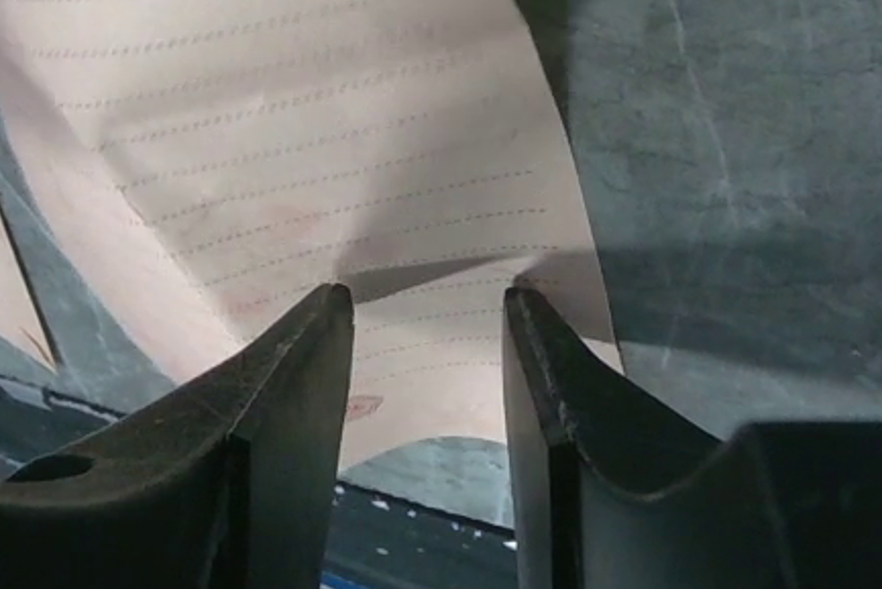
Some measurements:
From the fingertips, the distance to the paper located at [251, 66] comes to 0.05 m.
